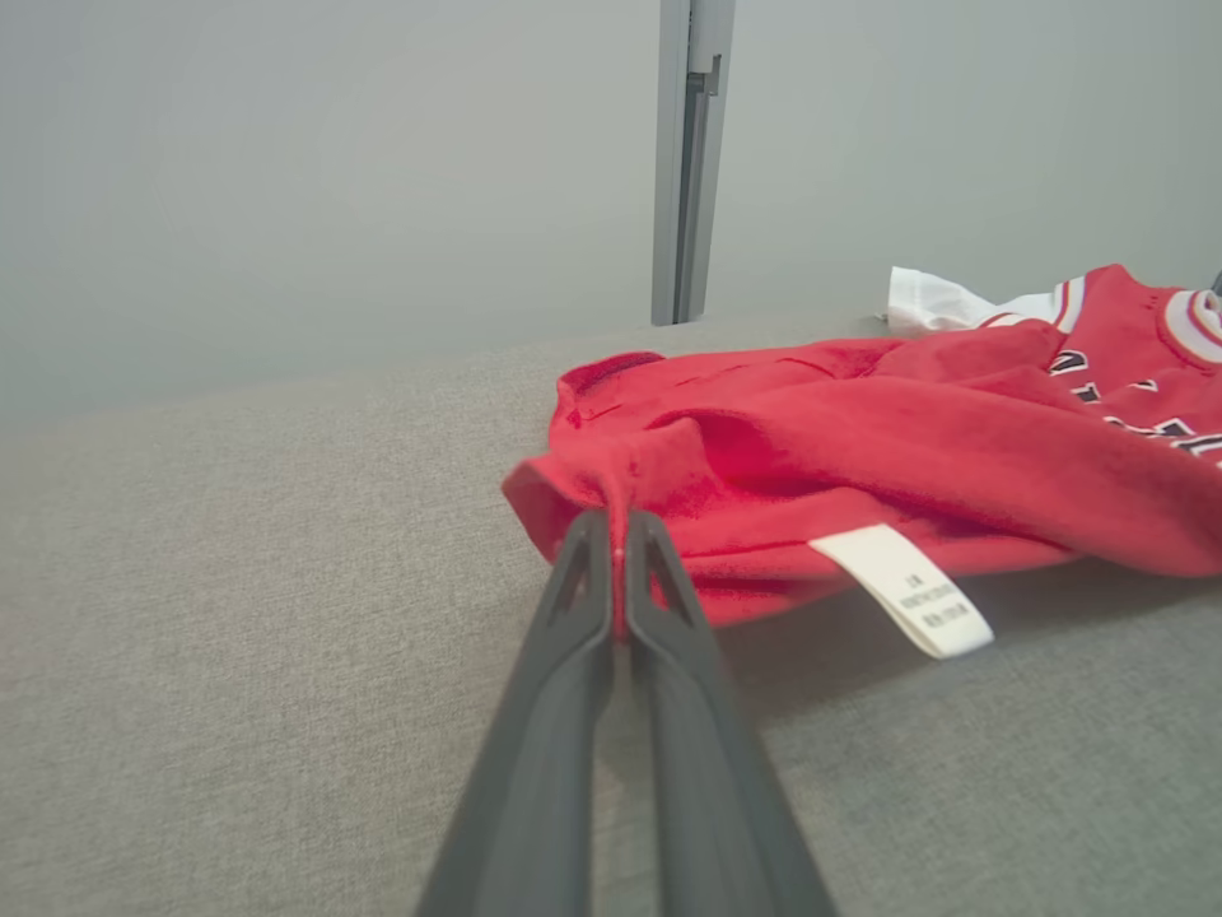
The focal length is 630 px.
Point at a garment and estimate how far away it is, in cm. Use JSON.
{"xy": [1055, 434], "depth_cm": 15.6}
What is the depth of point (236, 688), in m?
0.174
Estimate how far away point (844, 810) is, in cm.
15.3
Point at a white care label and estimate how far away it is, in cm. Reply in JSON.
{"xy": [880, 558], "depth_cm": 12.1}
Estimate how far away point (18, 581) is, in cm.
20.7
